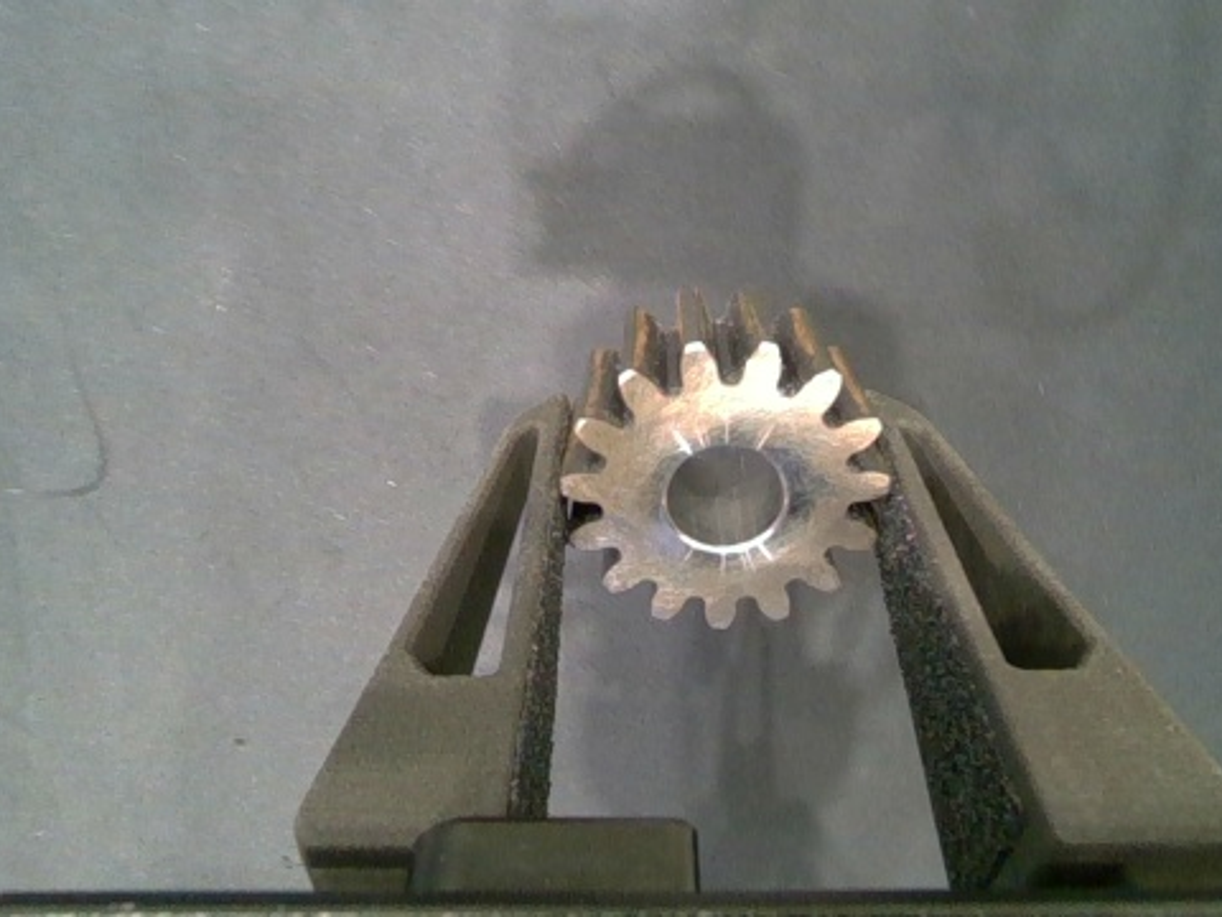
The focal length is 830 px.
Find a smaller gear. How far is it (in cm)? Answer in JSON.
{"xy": [724, 485], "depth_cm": 10.8}
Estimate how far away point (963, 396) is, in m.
0.200
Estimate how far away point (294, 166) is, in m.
0.185
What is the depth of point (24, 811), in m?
0.246
